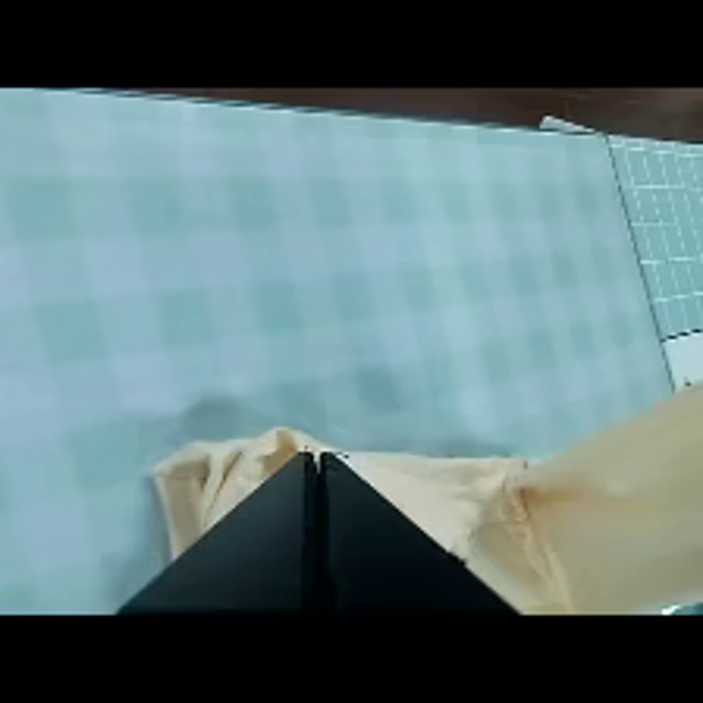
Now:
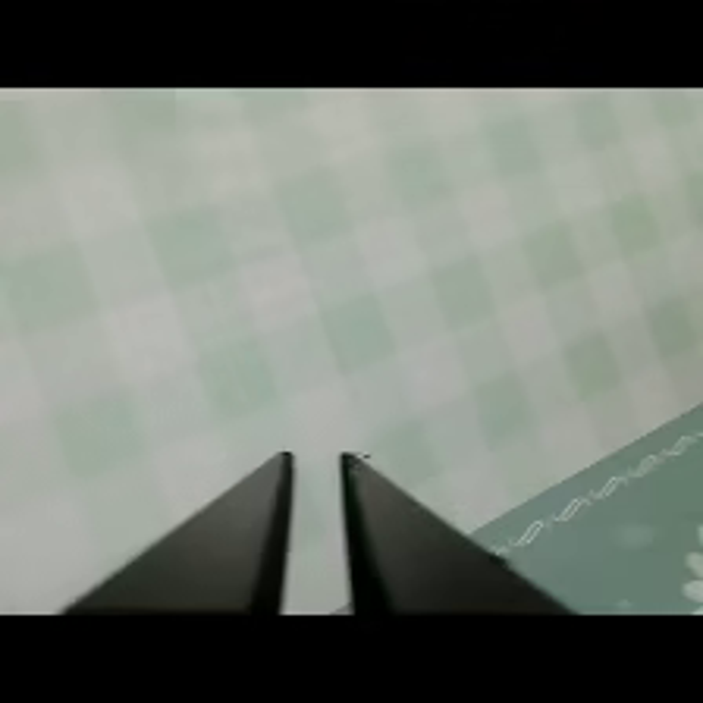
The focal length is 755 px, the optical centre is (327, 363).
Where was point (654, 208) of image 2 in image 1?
[397, 369]
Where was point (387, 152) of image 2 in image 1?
[150, 278]
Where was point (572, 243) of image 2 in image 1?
[318, 391]
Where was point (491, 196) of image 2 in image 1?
[247, 335]
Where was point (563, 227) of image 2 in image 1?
[311, 375]
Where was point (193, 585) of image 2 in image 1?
on the gripper
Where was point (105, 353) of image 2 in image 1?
out of view
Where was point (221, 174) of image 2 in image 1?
out of view
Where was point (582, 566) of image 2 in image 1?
out of view
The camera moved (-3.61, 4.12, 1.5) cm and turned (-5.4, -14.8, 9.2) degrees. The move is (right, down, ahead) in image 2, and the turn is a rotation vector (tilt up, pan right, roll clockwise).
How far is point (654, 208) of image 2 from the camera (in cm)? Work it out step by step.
Same point in image 1: (397, 369)
Lens distortion: small
Corrected for the turn = (397, 369) rotated by (5.4, 14.8, -9.2) degrees = (597, 267)
Shift in y = 267 - 208 = 59 px
Pixels from centre = 267 - 363 = -96 px
Depth = (focal length · move down - pixels from centre · move ahead) / shift = (755 · 4.12 - (-96) · 1.5) / 59 = (3110.6 - (-144)) / 59 = 3254.6 / 59 = 55.2 cm
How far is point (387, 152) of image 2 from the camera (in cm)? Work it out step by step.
Same point in image 1: (150, 278)
Lens distortion: small
Corrected for the turn = (150, 278) rotated by (5.4, 14.8, -9.2) degrees = (330, 222)
Shift in y = 222 - 152 = 70 px
Pixels from centre = 222 - 363 = -141 px
Depth = (focal length · move down - pixels from centre · move ahead) / shift = (755 · 4.12 - (-141) · 1.5) / 70 = (3110.6 - (-211.5)) / 70 = 3322.1 / 70 = 47.5 cm
